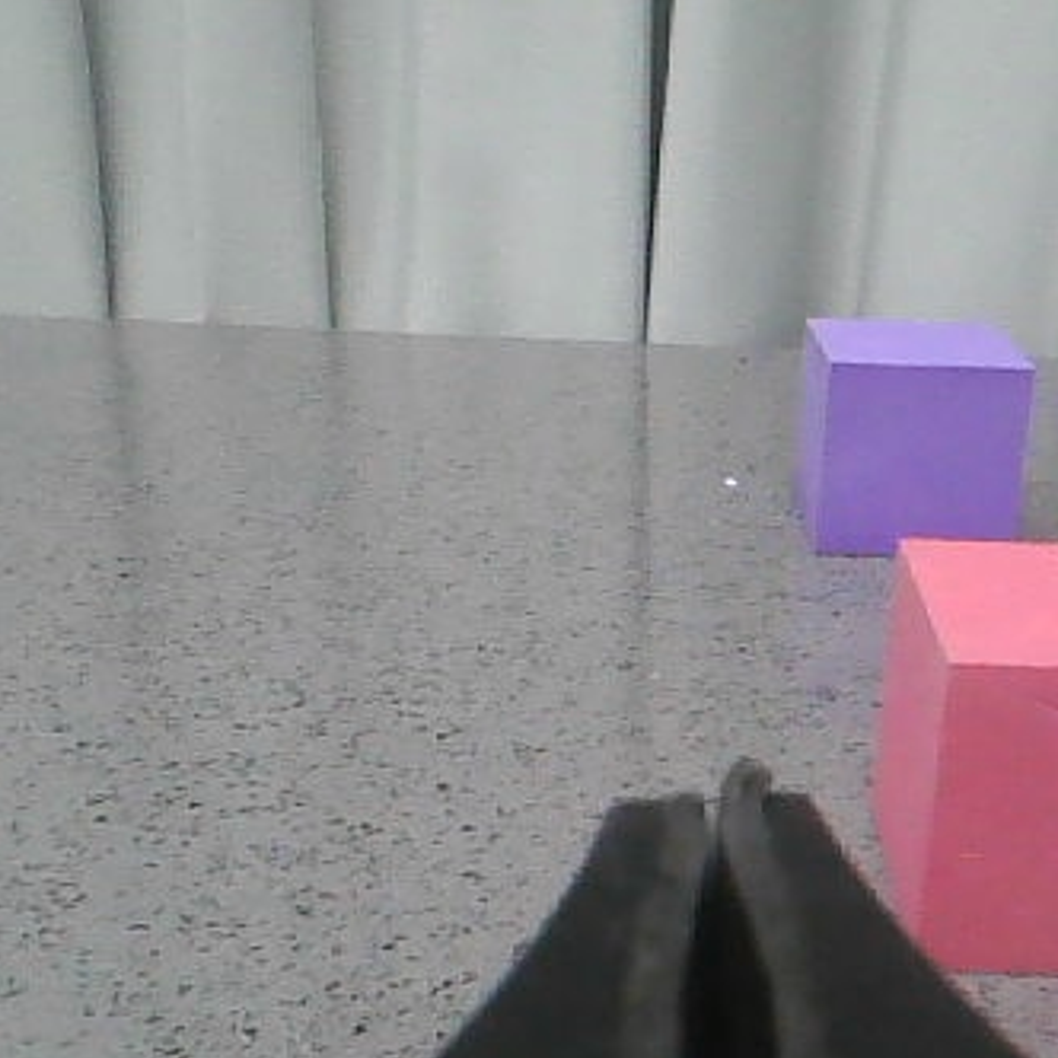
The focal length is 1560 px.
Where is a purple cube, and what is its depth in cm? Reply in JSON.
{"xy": [913, 403], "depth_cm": 45.5}
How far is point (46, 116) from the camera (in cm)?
67.0
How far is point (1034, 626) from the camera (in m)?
0.272
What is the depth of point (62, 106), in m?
0.670
